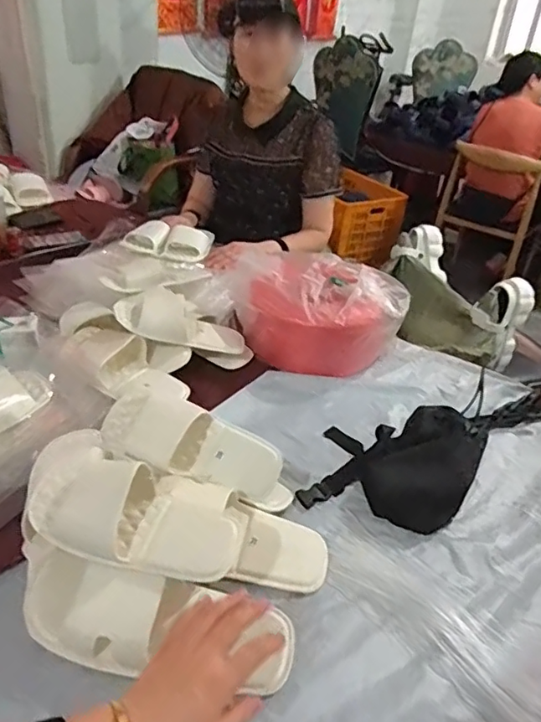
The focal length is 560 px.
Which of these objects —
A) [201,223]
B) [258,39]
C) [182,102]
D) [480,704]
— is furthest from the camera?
[182,102]

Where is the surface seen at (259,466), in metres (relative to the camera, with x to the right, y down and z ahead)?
(-0.015, 0.136, 0.714)

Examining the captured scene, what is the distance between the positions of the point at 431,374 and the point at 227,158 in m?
0.836

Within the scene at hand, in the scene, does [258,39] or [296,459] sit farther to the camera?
[258,39]

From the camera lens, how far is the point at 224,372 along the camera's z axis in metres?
1.015

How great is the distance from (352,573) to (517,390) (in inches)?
20.55

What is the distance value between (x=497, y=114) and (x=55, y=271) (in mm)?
2095

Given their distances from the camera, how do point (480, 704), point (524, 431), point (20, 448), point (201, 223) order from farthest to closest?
point (201, 223) > point (524, 431) > point (20, 448) > point (480, 704)

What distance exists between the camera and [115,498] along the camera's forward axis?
0.592 m

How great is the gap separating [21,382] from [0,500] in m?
0.220

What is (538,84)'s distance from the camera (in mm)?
2351

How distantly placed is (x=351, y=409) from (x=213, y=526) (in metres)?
0.407

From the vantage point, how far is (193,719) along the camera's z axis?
425mm

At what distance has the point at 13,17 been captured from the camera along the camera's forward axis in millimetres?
2361

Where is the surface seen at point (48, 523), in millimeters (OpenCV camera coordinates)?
(-237, 174, 592)

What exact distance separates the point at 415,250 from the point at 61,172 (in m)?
1.788

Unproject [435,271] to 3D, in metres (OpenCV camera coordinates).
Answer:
(0.474, -0.256, 1.591)

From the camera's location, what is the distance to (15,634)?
620 millimetres

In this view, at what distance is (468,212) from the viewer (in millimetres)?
2729

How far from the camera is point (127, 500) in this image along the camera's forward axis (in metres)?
0.605

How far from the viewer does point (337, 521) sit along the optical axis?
0.745 meters

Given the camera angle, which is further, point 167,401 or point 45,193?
point 45,193

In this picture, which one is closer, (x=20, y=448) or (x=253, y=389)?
(x=20, y=448)
